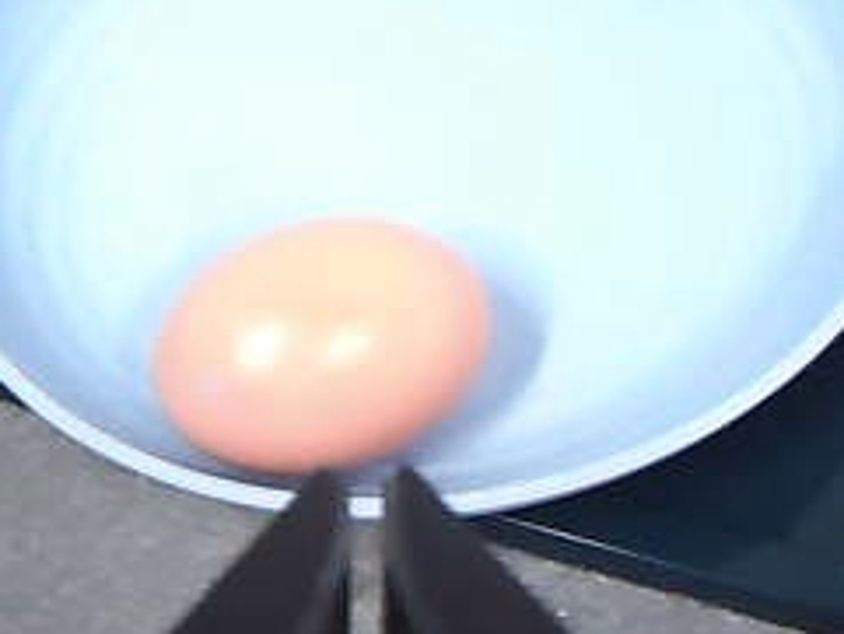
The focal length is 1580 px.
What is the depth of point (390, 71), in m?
0.35
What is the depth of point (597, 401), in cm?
28.7
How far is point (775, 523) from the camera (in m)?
0.27
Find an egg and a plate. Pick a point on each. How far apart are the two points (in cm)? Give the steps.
Egg: pixel (323, 341), depth ≈ 26.1 cm
Plate: pixel (544, 26), depth ≈ 35.3 cm
Gap across the image ≈ 7.5 cm
Depth gap = 35.3 - 26.1 = 9.2 cm
Distance = sqrt(gap across the image^2 + depth gap^2) = sqrt(7.5^2 + 9.2^2) = 11.9 cm
